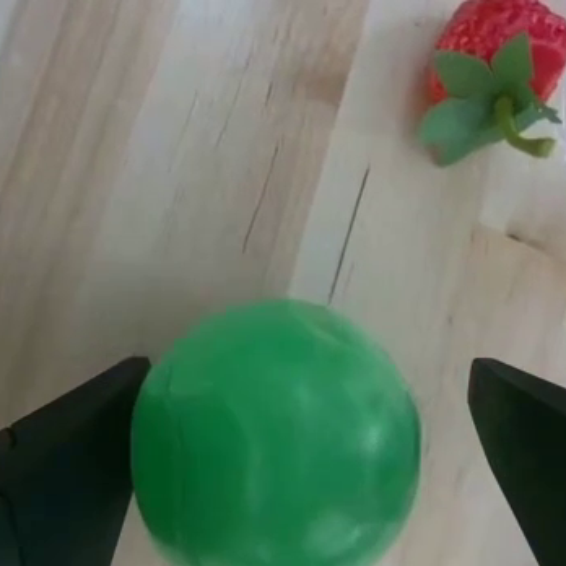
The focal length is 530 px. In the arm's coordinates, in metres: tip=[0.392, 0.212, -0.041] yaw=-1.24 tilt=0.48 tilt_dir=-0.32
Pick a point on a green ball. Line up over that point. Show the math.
Green ball: at (277, 439)
Spot straight below the gripper: (328, 382)
Offset right in the picture ≈ -0.020 m
Offset up in the picture ≈ -0.003 m
Picture right, in the arm's axes = (cos(yaw), sin(yaw)) = (cos(-1.24), sin(-1.24)) = (0.325, -0.946)
Picture up, in the arm's axes = (-sin(yaw), cos(yaw)) = (0.946, 0.325)
Move = offset right × picture right + offset up × picture up = -0.020 × (0.325, -0.946) + (-0.003) × (0.946, 0.325) = (-0.009, 0.018) m
Goal = tip + move = (0.392, 0.212) + (-0.009, 0.018) = (0.383, 0.230) m
Length of the move = √((-0.009)² + 0.018²) = 0.02012 m
Lined up before moving (within 0.02 m)? 0.02012 ≥ 0.02, so no
